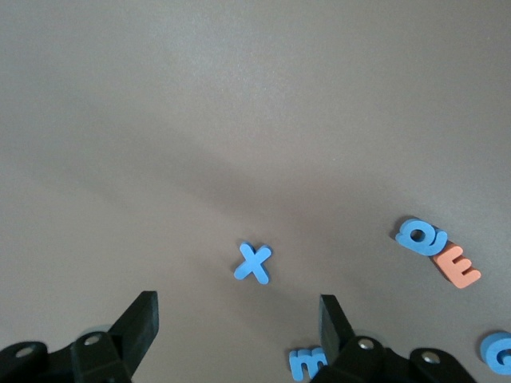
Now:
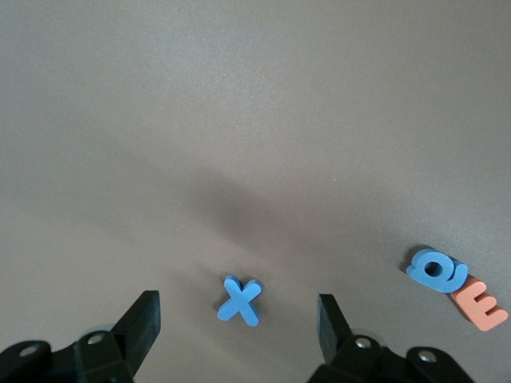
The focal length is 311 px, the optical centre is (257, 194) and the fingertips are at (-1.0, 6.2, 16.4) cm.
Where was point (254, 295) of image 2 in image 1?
[265, 258]
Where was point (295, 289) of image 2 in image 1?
[300, 253]
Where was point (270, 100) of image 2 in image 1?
[279, 91]
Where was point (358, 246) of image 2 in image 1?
[354, 216]
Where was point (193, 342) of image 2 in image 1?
[212, 298]
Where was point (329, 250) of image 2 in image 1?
[329, 221]
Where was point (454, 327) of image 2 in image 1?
[436, 286]
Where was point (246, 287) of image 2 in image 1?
[258, 251]
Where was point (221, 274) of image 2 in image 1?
[236, 240]
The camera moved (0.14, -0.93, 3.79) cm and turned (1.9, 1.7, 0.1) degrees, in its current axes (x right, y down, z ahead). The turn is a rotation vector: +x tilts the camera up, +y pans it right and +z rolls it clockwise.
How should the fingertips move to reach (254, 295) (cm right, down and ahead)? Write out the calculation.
Match in image 1: (265, 258)
Lens distortion: small
Corrected for the turn = (265, 258) rotated by (-1.9, -1.7, -0.1) degrees = (256, 269)
Shift in y = 269 − 295 = -26 px
Pixels from centre = 269 − 194 = 75 px
Depth = (focal length × move down − pixels from centre × move ahead) / shift = (311 × (-0.93) − 75 × 3.79) / (-26) = (-289.23 − 284.25) / (-26) = -573.48 / (-26) = 22.1 cm
Right of the camera = (x − centre x) × depth / focal length = (254 − 257) × 22.1 / 311 = -0.2 cm
Down from the camera = (y − centre y) × depth / focal length = (295 − 194) × 22.1 / 311 = 7.2 cm
Offset = (right, down, depth) − fingertips = (-0.2, 7.2, 22.1) − (-1.0, 6.2, 16.4) = (0.8, 1.0, 5.7) cm
Between the fingers? no
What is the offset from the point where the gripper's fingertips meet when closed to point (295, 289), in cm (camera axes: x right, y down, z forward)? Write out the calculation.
Match in image 1: (300, 253)
Lens distortion: small
Corrected for the turn = (300, 253) rotated by (-1.9, -1.7, -0.1) degrees = (291, 263)
Shift in y = 263 − 289 = -26 px
Pixels from centre = 263 − 194 = 69 px
Depth = (focal length × move down − pixels from centre × move ahead) / shift = (311 × (-0.93) − 69 × 3.79) / (-26) = (-289.23 − 261.51) / (-26) = -550.74 / (-26) = 21.2 cm
Right of the camera = (x − centre x) × depth / focal length = (295 − 257) × 21.2 / 311 = 2.6 cm
Down from the camera = (y − centre y) × depth / focal length = (289 − 194) × 21.2 / 311 = 6.5 cm
Offset = (right, down, depth) − fingertips = (2.6, 6.5, 21.2) − (-1.0, 6.2, 16.4) = (3.6, 0.3, 4.8) cm
Between the fingers? no
